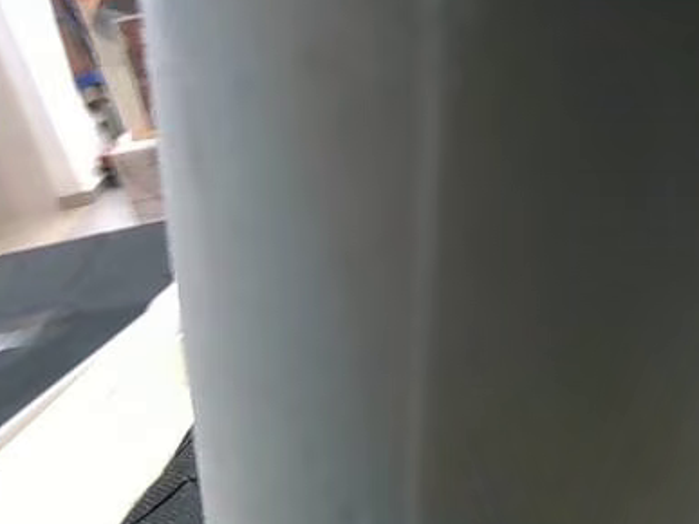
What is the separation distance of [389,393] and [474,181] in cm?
1.5

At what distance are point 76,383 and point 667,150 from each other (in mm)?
429

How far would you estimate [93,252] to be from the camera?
2.447 feet

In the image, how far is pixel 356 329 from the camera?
0.047m

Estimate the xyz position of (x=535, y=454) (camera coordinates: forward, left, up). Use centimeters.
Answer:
(4.7, -1.2, -1.3)

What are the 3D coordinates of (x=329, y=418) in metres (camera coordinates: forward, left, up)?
(0.049, 0.001, -0.011)

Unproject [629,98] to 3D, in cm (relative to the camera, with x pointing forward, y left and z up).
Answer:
(3.9, -1.5, 0.9)

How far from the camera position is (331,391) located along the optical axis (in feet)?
0.160

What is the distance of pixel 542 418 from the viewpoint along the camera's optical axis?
0.046 m

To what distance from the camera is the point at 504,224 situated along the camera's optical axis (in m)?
0.042

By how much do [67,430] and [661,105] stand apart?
0.396m

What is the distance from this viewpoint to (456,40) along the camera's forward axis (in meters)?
0.039

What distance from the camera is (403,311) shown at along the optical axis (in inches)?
1.78

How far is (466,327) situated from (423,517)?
0.049 ft

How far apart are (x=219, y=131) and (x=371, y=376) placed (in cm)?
1.8

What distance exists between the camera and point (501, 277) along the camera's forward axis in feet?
0.141

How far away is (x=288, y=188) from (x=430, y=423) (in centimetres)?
1.8

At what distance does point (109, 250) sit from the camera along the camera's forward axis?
0.739 m
